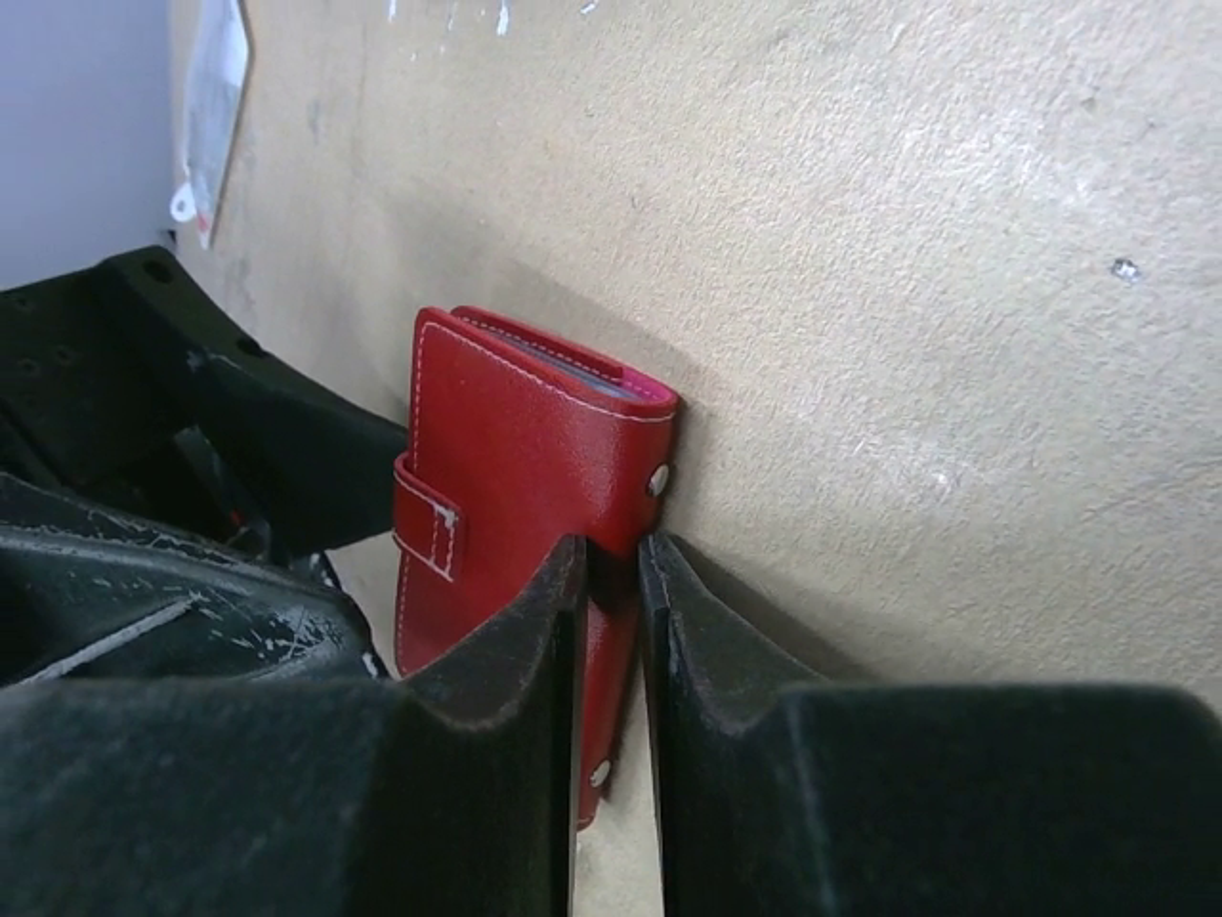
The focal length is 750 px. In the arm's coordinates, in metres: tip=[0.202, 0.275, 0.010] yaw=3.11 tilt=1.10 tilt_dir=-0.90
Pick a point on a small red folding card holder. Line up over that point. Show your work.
Small red folding card holder: pixel (541, 438)
Where the gripper would land: (617, 548)
Offset right in the picture ≈ -0.010 m
Offset up in the picture ≈ 0.022 m
Picture right, in the arm's axes = (cos(yaw), sin(yaw)) = (cos(3.11), sin(3.11)) = (-1.000, 0.032)
Picture up, in the arm's axes = (-sin(yaw), cos(yaw)) = (-0.032, -1.000)
Move = offset right · picture right + offset up · picture up = -0.010 · (-1.000, 0.032) + 0.022 · (-0.032, -1.000) = (0.009, -0.022) m
Target = tip + move = (0.202, 0.275) + (0.009, -0.022) = (0.211, 0.253) m
Distance to move = √(0.009² + (-0.022)²) = 0.024 m
Lined up already (within 0.02 m)? 0.024 ≥ 0.02, so no
